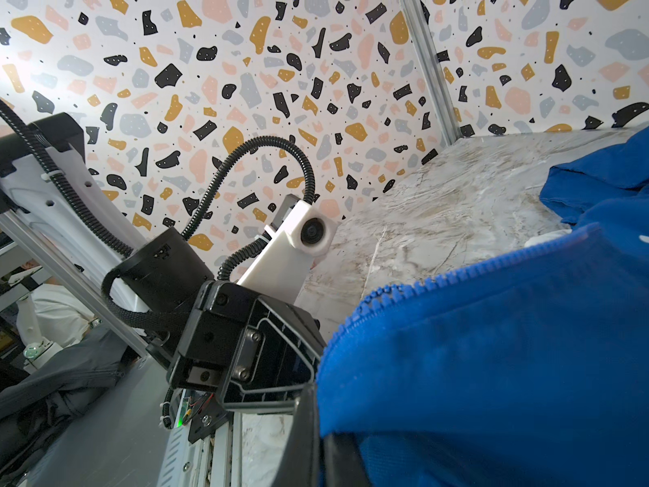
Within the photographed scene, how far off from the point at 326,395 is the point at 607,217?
13.02 inches

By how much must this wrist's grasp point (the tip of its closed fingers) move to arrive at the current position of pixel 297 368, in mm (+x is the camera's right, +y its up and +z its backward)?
(-15, -24, -79)

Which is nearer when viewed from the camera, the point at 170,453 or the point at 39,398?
the point at 170,453

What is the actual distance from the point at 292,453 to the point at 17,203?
1.027ft

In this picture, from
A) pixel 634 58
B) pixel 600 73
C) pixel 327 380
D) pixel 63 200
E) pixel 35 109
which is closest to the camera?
pixel 327 380

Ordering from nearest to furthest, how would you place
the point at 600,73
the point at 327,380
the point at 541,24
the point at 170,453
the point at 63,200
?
1. the point at 327,380
2. the point at 63,200
3. the point at 170,453
4. the point at 600,73
5. the point at 541,24

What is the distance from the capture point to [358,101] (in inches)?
28.15

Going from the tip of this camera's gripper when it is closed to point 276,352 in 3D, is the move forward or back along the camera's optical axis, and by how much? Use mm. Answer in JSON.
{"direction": "forward", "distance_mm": 79}

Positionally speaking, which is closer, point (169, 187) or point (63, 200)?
point (63, 200)

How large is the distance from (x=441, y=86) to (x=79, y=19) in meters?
0.825

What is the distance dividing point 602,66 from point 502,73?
0.571 ft

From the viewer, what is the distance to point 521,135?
590mm

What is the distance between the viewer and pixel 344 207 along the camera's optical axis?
781 millimetres

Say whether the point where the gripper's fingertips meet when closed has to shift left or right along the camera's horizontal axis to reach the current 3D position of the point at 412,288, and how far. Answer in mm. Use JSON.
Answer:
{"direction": "right", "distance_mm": 31}

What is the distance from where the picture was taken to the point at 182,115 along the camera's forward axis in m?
0.626

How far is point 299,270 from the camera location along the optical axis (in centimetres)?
20.7

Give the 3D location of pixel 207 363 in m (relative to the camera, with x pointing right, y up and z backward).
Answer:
(-0.076, -0.073, -0.176)

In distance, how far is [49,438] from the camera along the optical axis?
57.9 centimetres

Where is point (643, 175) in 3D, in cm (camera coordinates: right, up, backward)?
(34.2, 6.9, -29.7)

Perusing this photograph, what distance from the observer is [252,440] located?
333 millimetres

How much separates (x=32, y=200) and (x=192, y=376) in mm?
213

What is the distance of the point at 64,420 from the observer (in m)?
0.594

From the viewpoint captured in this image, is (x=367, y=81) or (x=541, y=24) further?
(x=367, y=81)

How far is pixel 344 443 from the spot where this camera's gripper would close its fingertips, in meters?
0.029

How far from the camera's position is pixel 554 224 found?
0.353m

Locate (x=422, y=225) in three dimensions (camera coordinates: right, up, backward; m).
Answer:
(0.182, 0.031, -0.510)

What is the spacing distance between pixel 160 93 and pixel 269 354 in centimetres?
66.5
